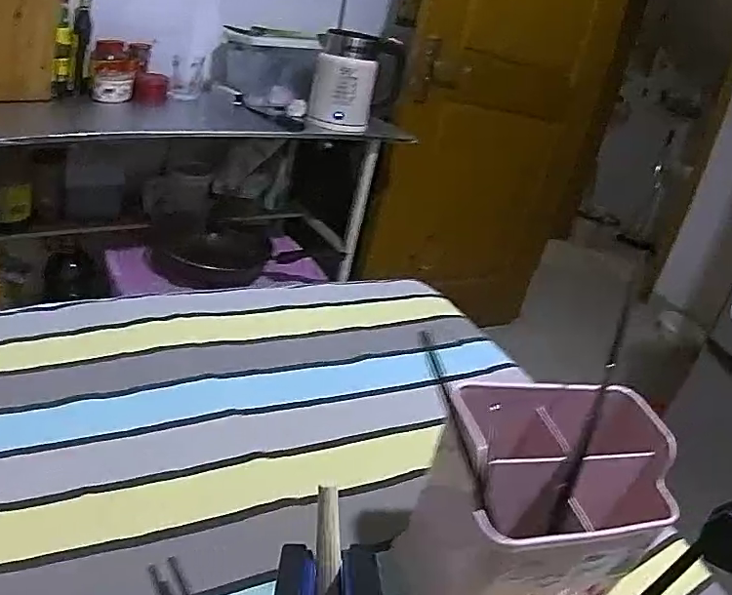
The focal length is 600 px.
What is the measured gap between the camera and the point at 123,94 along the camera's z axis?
133.2 cm

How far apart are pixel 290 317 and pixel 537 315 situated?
6.635ft

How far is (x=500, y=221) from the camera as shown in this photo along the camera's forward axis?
1.999m

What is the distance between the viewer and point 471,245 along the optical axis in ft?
6.486

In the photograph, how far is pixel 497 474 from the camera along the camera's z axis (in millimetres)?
320

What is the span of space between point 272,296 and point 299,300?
0.098 feet

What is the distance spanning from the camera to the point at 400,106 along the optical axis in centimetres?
154.0

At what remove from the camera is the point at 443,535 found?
0.332 m

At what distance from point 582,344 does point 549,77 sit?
3.647 ft

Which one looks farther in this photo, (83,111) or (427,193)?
(427,193)

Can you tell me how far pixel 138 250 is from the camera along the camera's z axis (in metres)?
1.493

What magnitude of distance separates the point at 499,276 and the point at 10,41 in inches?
68.39

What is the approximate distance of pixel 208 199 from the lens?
158.9 cm

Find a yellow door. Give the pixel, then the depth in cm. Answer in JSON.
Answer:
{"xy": [496, 47], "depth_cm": 159.6}

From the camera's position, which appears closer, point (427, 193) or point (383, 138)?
point (383, 138)

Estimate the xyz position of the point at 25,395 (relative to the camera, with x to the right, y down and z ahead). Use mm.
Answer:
(-282, 72, 436)

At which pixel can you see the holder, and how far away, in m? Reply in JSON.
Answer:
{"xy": [545, 564], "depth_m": 0.302}

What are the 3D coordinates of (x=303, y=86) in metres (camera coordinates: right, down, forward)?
(-0.154, -0.550, 1.479)

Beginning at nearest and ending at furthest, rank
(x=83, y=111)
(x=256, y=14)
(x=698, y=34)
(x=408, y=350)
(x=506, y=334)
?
(x=408, y=350), (x=83, y=111), (x=256, y=14), (x=506, y=334), (x=698, y=34)
